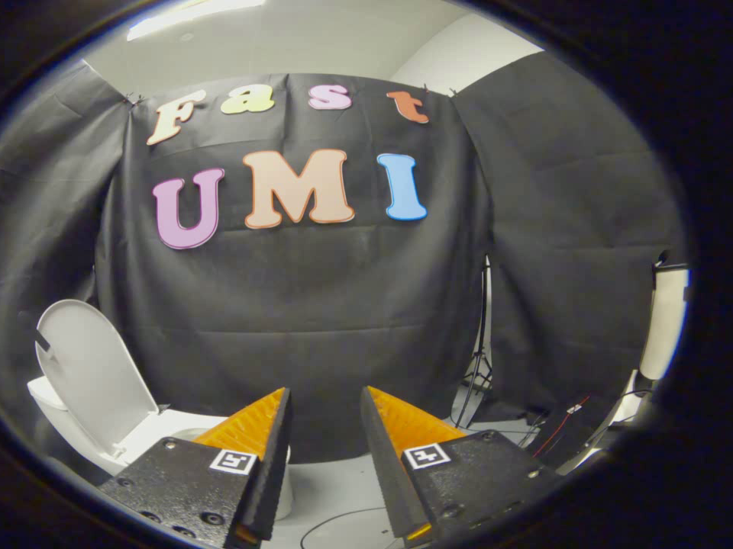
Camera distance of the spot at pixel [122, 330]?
512 millimetres from the camera.
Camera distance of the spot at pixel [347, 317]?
748 millimetres from the camera.
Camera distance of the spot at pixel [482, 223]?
871 millimetres from the camera.
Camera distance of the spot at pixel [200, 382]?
600 millimetres from the camera.
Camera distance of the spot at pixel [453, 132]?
839 millimetres from the camera.
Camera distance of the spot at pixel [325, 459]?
687 millimetres from the camera.
